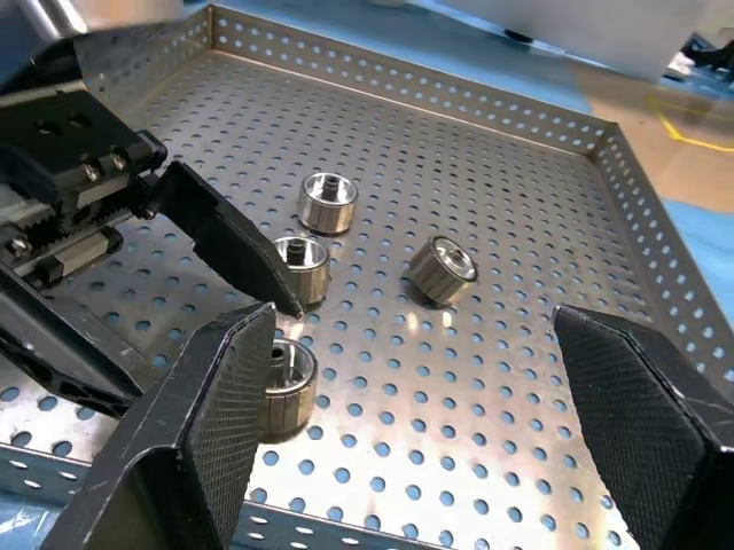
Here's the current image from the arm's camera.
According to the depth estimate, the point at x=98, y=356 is 11.2 cm from the camera.
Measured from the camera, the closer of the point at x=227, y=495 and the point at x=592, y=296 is the point at x=227, y=495.
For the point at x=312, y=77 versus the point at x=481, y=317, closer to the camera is the point at x=481, y=317.
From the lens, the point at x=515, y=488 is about 19.7 cm away.
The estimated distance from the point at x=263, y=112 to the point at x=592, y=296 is 28.9 cm.
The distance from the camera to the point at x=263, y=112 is 37.1 cm.
